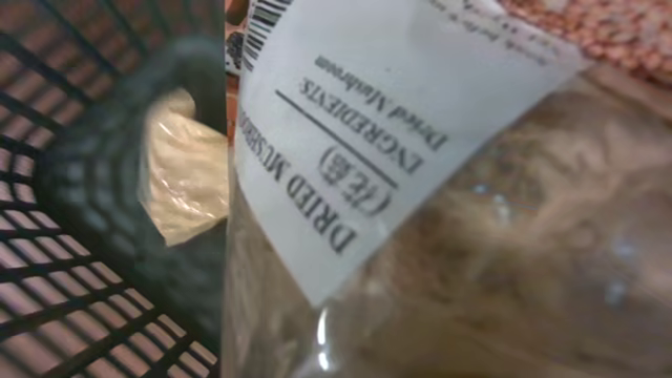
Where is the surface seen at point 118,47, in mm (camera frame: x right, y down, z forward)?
(-196, -128, 307)

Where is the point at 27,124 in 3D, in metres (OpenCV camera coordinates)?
(-0.257, -0.053, 0.284)

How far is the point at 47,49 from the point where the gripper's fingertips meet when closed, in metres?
0.306

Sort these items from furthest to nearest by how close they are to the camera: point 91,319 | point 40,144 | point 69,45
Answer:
point 40,144 → point 69,45 → point 91,319

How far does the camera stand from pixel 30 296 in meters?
0.216

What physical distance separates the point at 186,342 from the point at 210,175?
0.142 meters

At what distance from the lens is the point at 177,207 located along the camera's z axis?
307 millimetres

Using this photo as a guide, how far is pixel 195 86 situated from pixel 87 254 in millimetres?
190

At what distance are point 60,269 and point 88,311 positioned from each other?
4.6 cm

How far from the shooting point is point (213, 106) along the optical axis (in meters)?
0.358

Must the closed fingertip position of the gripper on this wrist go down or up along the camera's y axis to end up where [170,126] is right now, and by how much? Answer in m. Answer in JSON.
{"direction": "up", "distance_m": 0.085}

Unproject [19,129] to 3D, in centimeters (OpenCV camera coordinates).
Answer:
(-26.0, -4.8, 28.0)

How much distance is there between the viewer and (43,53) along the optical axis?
0.257 metres

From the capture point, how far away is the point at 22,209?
0.918 ft

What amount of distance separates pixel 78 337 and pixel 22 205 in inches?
5.68

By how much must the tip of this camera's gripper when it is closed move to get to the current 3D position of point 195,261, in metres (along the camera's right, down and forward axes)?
(-0.133, 0.037, 0.236)

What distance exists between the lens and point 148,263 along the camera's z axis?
1.066ft

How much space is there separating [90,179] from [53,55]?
11.7 cm

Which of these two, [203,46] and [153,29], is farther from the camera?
[203,46]

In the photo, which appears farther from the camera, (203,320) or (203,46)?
(203,46)

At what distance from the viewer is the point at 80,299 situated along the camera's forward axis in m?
0.244

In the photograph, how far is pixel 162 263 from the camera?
0.326 metres

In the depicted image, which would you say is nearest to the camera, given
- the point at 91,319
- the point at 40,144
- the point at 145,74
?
the point at 91,319

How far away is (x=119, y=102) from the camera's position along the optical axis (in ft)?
1.119

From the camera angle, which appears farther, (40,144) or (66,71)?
(40,144)

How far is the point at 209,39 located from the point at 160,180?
6.41 inches
